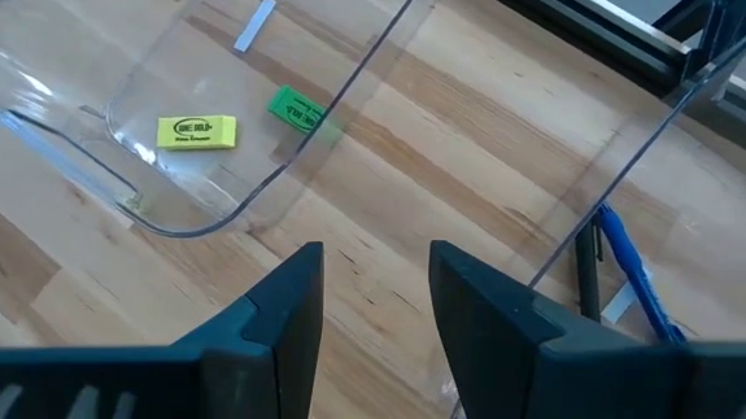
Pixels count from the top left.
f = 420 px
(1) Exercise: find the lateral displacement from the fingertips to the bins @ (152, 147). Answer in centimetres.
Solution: left 13.8
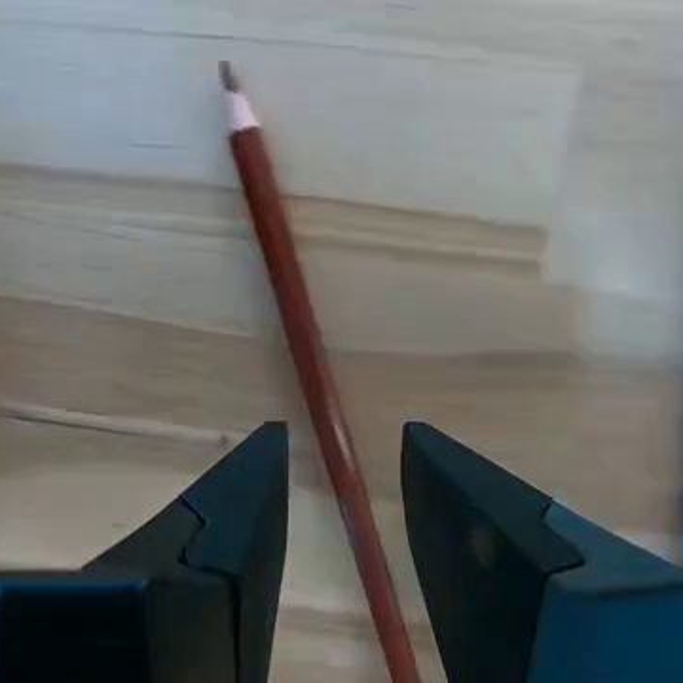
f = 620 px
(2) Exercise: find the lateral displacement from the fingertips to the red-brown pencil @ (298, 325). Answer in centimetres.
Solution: left 1.0
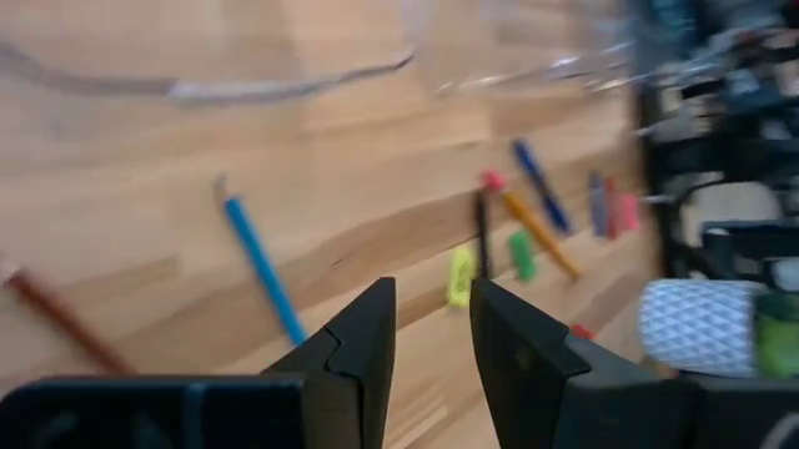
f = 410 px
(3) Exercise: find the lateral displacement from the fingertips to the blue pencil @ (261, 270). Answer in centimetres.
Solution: left 9.8
